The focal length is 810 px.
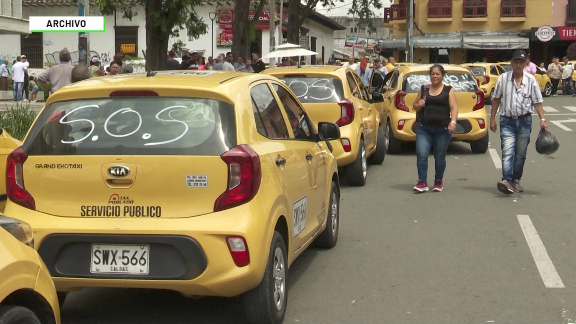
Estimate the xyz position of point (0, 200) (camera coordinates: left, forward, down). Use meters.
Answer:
(2.43, 6.89, 0.32)

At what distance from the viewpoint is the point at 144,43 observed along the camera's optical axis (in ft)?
136

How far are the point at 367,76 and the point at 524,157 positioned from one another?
14.5m

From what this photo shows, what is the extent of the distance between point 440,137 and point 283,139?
5.05 m

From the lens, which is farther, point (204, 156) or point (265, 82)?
point (265, 82)

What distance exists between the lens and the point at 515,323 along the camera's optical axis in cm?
523

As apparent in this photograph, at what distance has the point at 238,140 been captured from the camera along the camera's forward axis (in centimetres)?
477

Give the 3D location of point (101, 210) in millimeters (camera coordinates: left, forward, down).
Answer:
(1088, 4746, 284)

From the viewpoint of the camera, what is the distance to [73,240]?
4703 millimetres

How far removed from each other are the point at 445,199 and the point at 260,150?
5530 mm

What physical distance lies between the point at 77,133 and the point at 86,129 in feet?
0.20

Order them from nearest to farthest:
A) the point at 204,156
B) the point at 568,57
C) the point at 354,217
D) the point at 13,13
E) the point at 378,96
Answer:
1. the point at 204,156
2. the point at 354,217
3. the point at 378,96
4. the point at 13,13
5. the point at 568,57

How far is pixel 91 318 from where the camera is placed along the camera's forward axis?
17.5 ft

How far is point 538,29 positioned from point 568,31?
1.78 metres

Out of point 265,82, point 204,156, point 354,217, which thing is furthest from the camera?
point 354,217

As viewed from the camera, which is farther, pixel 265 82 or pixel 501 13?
pixel 501 13

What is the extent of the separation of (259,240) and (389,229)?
148 inches

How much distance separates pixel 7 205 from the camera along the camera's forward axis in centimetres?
497

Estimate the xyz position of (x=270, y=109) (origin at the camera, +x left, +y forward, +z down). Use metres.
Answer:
(0.12, 5.68, -0.37)

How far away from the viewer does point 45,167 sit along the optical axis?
484 cm

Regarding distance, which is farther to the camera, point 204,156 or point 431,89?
point 431,89

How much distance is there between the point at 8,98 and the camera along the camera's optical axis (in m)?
31.8

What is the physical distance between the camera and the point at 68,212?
4797 millimetres
